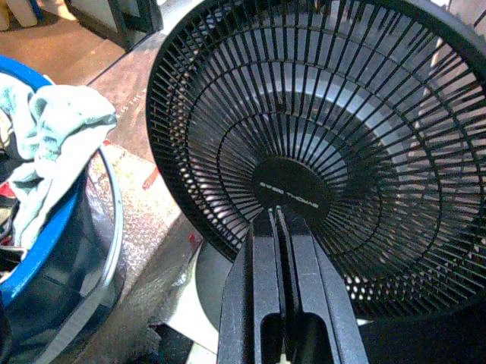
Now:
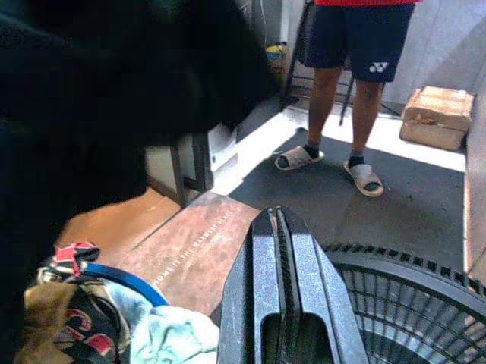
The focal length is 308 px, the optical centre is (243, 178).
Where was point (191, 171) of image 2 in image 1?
[133, 6]
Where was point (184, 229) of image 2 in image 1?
[131, 74]
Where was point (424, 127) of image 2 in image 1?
out of view
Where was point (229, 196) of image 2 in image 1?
hidden
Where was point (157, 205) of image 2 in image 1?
[97, 49]
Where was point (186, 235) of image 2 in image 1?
[133, 80]
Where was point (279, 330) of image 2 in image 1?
on the gripper
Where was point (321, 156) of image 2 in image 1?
out of view
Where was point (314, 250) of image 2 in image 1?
on the gripper
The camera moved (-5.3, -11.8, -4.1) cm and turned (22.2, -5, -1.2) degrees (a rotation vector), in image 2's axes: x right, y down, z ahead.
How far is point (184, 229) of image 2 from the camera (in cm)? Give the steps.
Match in image 1: (131, 74)
Lens distortion: small
With the camera's turn undone = (131, 74) rotated by (-22.2, 5, 1.2) degrees = (166, 196)
Parallax in y = 196 - 229 = -33 px
Pixels from centre = 196 - 178 = 18 px
Depth = (focal length × move down - pixels from centre × move ahead) / parallax = (308 × (-11.8) - 18 × (-4.1)) / (-33) = (-3634.4 - (-73.8)) / (-33) = -3560.6 / (-33) = 107.9 cm
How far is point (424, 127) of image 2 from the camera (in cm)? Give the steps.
Match in image 1: out of view, so can't triangulate
Depth ≈ 150.7 cm
